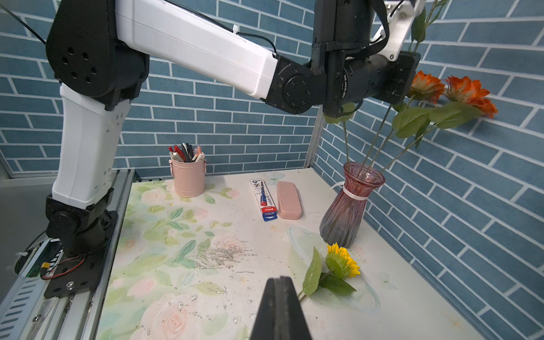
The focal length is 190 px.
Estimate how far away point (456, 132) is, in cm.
45.1
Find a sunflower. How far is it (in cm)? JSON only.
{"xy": [340, 263], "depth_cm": 45.1}
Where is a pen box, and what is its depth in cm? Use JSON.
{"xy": [263, 197], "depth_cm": 64.5}
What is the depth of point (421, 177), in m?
0.53
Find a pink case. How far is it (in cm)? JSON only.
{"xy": [289, 208], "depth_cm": 60.4}
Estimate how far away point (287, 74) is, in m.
0.24
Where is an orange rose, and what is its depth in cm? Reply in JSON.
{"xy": [465, 91], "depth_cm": 35.8}
